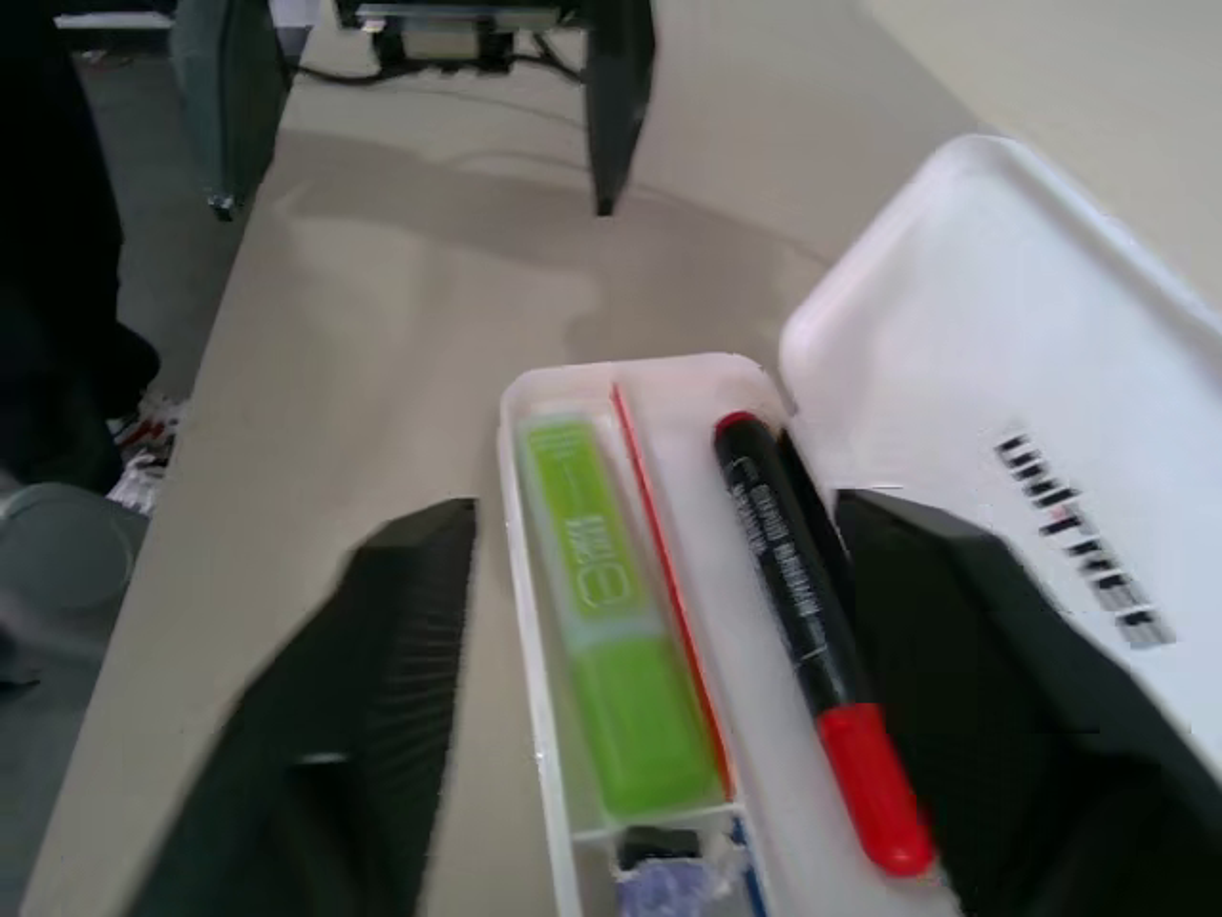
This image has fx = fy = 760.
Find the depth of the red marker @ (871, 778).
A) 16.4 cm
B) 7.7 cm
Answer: A
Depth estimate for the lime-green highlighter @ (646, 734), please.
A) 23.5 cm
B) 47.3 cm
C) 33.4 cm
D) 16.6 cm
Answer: D
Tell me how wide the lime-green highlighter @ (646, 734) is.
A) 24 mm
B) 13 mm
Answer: A
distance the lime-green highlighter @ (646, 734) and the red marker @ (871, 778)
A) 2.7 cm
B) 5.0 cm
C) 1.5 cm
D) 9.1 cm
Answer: B
